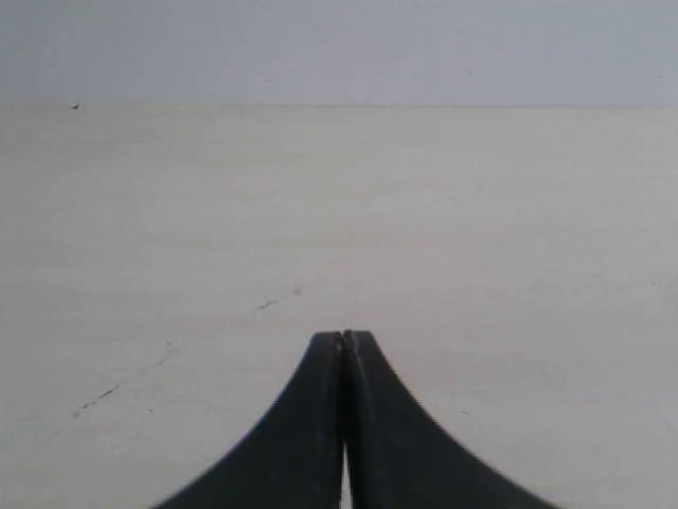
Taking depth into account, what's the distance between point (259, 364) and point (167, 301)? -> 8.8 cm
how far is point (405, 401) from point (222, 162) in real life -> 47.4 cm
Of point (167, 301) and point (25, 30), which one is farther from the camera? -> Point (25, 30)
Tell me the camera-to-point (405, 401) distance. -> 8.6 cm
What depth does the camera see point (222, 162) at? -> 53.2 cm
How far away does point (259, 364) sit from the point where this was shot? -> 32.8 cm
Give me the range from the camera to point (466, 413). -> 30.5 cm
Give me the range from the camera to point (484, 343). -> 34.9 cm
